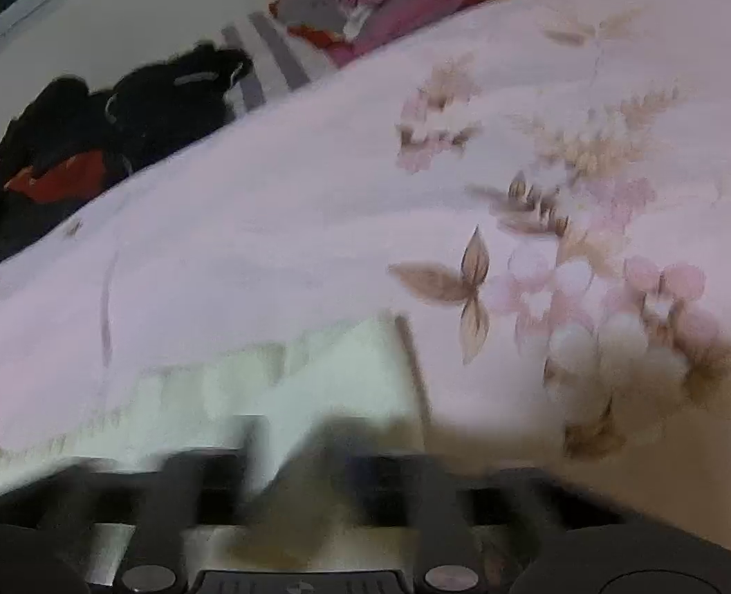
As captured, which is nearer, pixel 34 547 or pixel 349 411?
pixel 34 547

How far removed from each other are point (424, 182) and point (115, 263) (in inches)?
8.47

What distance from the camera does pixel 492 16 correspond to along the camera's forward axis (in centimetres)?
38.0

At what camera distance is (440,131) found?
0.308 m

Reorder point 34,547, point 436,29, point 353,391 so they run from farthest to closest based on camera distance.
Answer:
point 436,29, point 353,391, point 34,547

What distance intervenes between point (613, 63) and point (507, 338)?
22.3cm

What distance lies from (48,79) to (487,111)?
1.762m

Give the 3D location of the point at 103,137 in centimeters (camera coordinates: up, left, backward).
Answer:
(36.6, 58.2, -102.2)

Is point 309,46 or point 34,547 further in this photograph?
point 309,46

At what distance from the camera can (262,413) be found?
0.715ft

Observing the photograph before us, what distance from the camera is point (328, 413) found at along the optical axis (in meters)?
0.209

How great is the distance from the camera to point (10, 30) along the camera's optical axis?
129.7cm

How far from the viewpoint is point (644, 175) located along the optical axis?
0.781 feet

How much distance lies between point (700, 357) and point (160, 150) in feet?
3.385

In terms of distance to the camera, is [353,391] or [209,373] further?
[209,373]

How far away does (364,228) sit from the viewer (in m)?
0.280

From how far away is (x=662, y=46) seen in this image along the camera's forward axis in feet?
0.969

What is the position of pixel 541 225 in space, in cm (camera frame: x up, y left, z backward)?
(3.5, -8.7, -24.2)

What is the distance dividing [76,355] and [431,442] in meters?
0.226

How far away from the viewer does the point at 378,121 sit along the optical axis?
0.332 meters

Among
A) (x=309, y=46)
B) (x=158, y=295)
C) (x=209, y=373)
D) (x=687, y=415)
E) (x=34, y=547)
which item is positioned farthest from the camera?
(x=309, y=46)

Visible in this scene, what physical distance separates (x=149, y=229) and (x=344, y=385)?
20.8cm

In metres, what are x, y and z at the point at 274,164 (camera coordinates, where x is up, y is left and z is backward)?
(0.089, 0.060, -0.337)
